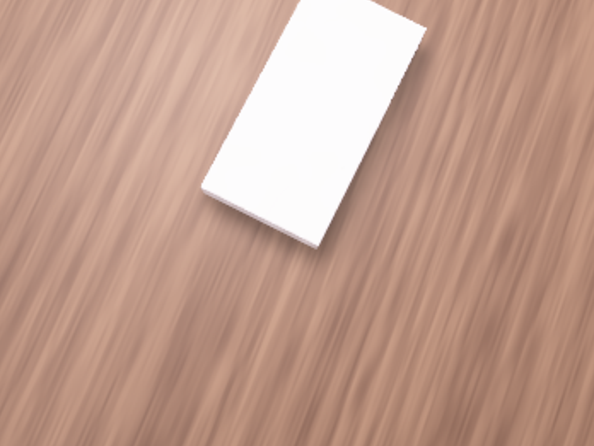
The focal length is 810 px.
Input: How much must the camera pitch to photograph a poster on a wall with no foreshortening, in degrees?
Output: 83
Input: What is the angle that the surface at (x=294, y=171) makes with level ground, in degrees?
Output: 0
